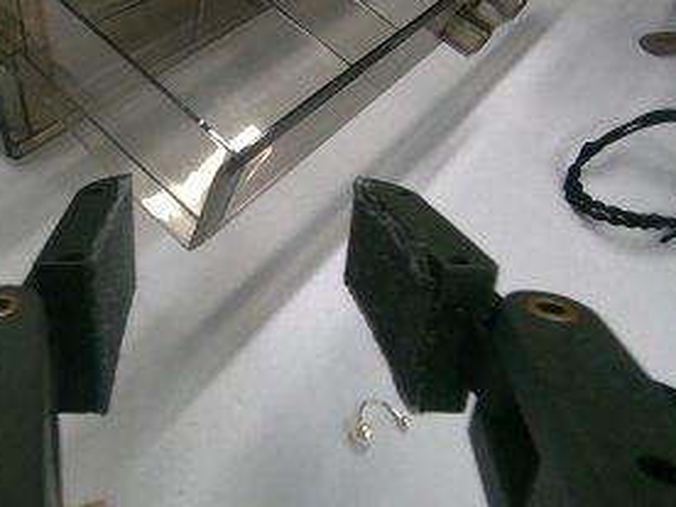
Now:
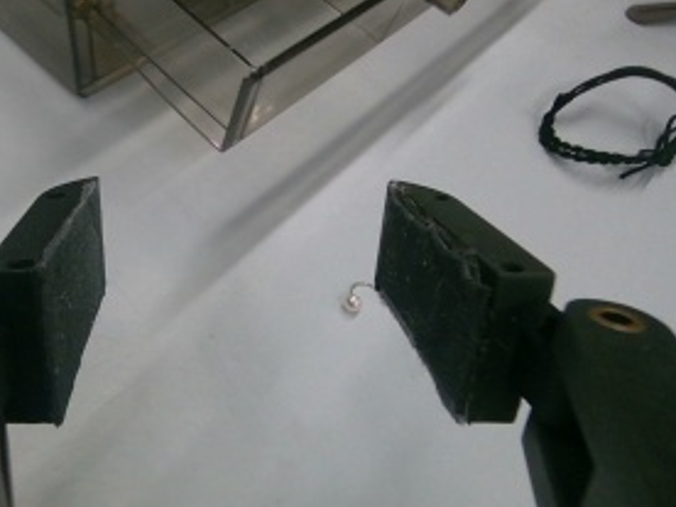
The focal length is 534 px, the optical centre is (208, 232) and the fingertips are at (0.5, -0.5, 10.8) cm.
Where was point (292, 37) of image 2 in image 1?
[279, 90]
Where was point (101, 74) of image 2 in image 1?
[37, 129]
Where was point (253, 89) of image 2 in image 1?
[232, 179]
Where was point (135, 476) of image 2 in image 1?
out of view
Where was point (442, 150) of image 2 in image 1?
[456, 213]
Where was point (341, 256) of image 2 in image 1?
[344, 365]
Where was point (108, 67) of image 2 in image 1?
[45, 120]
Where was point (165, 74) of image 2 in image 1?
[105, 134]
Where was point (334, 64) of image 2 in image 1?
[333, 125]
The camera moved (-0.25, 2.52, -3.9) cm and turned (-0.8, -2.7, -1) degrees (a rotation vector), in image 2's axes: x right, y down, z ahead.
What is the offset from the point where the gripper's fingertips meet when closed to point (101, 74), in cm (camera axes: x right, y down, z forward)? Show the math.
In image 1: (37, 129)
Lens distortion: small
With the camera's turn undone = (37, 129) rotated by (0.8, 2.7, 1) degrees = (66, 120)
Parallax in y = 120 − 74 = 46 px
Pixels from centre = 120 − 232 = -112 px
Depth = (focal length × move down − pixels from centre × move ahead) / parallax = (534 × 2.52 − (-112) × (-3.9)) / 46 = (1345.68 − 436.8) / 46 = 908.88 / 46 = 19.8 cm
Right of the camera = (x − centre x) × depth / focal length = (101 − 208) × 19.8 / 534 = -4.0 cm
Down from the camera = (y − centre y) × depth / focal length = (74 − 232) × 19.8 / 534 = -5.9 cm
Offset = (right, down, depth) − fingertips = (-4.0, -5.9, 19.8) − (0.5, -0.5, 10.8) = (-4.5, -5.4, 9.0) cm
Would closing now pinch that exact spot? no
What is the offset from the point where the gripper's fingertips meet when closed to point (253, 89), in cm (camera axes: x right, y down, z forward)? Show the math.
In image 1: (232, 179)
Lens distortion: small
With the camera's turn undone = (232, 179) rotated by (0.8, 2.7, 1) degrees = (258, 172)
Parallax in y = 172 − 89 = 83 px
Pixels from centre = 172 − 232 = -60 px
Depth = (focal length × move down − pixels from centre × move ahead) / parallax = (534 × 2.52 − (-60) × (-3.9)) / 83 = (1345.68 − 234) / 83 = 1111.68 / 83 = 13.4 cm
Right of the camera = (x − centre x) × depth / focal length = (253 − 208) × 13.4 / 534 = 1.1 cm
Down from the camera = (y − centre y) × depth / focal length = (89 − 232) × 13.4 / 534 = -3.6 cm
Offset = (right, down, depth) − fingertips = (1.1, -3.6, 13.4) − (0.5, -0.5, 10.8) = (0.6, -3.1, 2.6) cm
Would closing now pinch that exact spot? no
